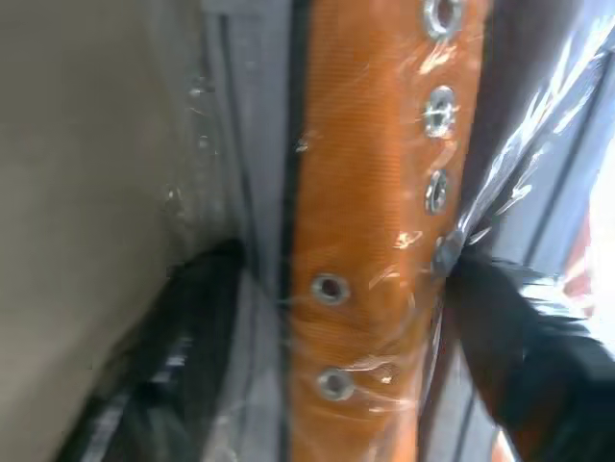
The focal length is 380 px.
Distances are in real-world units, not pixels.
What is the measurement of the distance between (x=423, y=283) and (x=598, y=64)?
56 mm

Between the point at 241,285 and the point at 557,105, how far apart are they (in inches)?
3.12

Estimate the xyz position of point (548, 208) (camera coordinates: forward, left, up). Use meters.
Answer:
(0.090, -0.058, 0.005)

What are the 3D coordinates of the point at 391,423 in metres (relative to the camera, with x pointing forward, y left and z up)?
(0.087, -0.020, -0.044)

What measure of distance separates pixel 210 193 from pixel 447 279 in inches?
2.28

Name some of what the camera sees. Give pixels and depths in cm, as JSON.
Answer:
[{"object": "orange-striped shoe", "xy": [370, 192], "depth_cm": 7.0}]

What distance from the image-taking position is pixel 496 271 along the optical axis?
0.08 metres

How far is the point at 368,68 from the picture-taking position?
63 millimetres

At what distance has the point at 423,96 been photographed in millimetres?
66

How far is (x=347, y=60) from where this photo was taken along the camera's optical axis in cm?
6.3

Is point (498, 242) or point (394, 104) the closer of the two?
point (394, 104)

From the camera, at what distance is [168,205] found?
8.9 cm

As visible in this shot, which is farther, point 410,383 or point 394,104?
point 410,383

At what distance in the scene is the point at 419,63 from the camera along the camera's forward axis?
0.06m

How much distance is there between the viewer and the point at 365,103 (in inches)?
2.56

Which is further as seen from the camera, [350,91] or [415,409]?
[415,409]

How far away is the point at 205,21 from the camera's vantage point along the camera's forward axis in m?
0.07

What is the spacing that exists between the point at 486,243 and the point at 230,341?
0.06m
